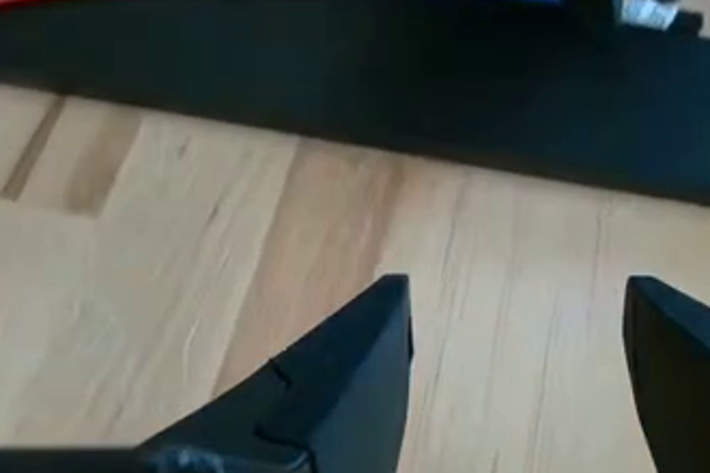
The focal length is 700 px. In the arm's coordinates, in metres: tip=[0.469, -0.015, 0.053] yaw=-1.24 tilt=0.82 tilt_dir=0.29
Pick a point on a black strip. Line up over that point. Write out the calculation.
Black strip: pixel (676, 115)
Where the gripper would land: (491, 383)
Offset right in the picture ≈ 0.053 m
Offset up in the picture ≈ 0.074 m
Picture right, in the arm's axes = (cos(yaw), sin(yaw)) = (cos(-1.24), sin(-1.24)) = (0.325, -0.946)
Picture up, in the arm's axes = (-sin(yaw), cos(yaw)) = (0.946, 0.325)
Move = offset right × picture right + offset up × picture up = 0.053 × (0.325, -0.946) + 0.074 × (0.946, 0.325) = (0.087, -0.026) m
New position = tip + move = (0.469, -0.015) + (0.087, -0.026) = (0.556, -0.041) m
Distance to move = √(0.087² + (-0.026)²) = 0.091 m
Lined up already (within 0.02 m)? 0.091 ≥ 0.02, so no
